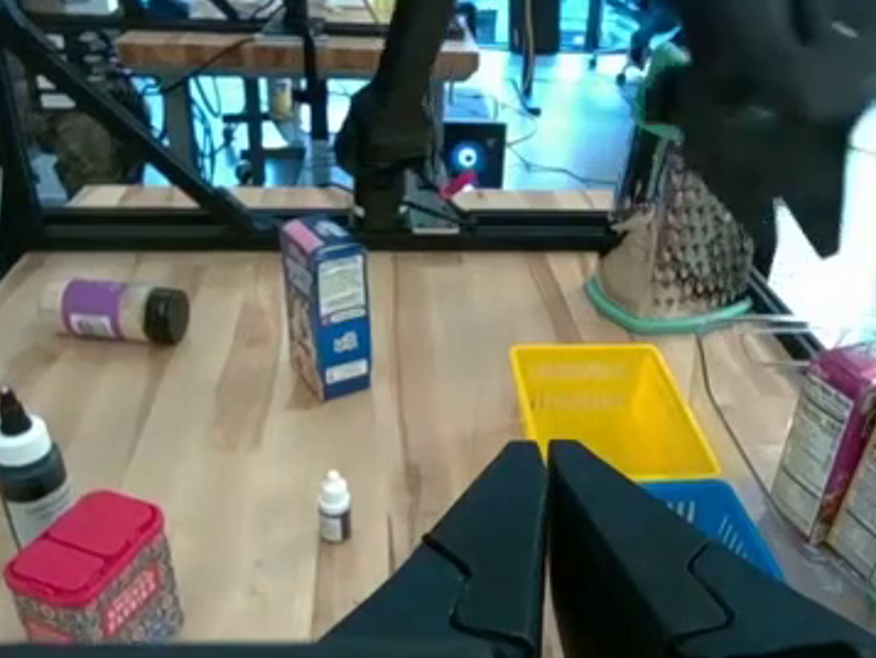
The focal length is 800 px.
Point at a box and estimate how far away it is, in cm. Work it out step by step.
Position in the image: (322, 254)
Opposite edges: (320, 220), (335, 396)
Size in pixels = sqrt((335 - 320)**2 + (396 - 220)**2) = 177 px
True size ~ 13.3 cm
Depth = focal length * true size / size in pixels = 800 * 13.3 / 177 = 60.1 cm
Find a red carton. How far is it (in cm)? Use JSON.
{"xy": [92, 585], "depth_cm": 35.5}
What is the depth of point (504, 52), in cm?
423.4
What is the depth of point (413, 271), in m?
0.815
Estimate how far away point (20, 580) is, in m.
0.353
